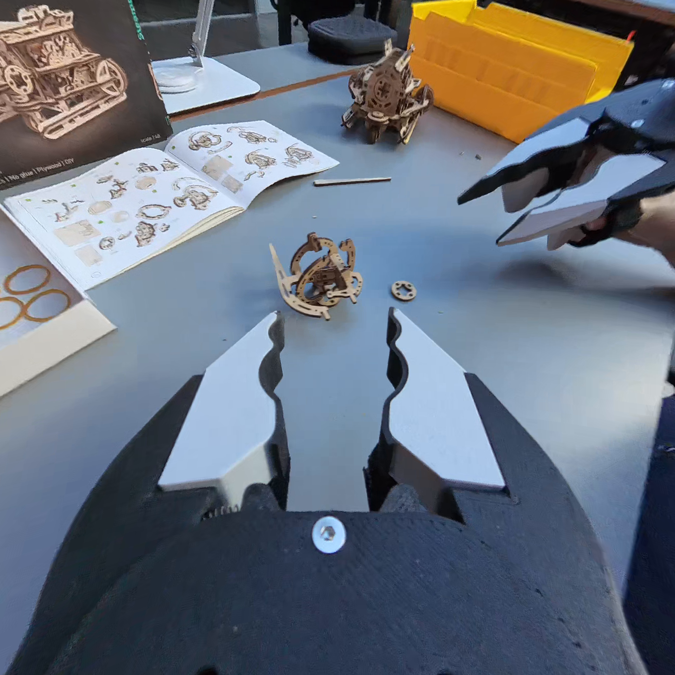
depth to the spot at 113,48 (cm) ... 26.0
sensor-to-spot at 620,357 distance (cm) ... 23.6
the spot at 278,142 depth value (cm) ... 35.7
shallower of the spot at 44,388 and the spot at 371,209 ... spot at 44,388
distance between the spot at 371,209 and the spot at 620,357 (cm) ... 26.4
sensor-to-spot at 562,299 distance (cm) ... 26.6
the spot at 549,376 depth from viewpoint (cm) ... 21.9
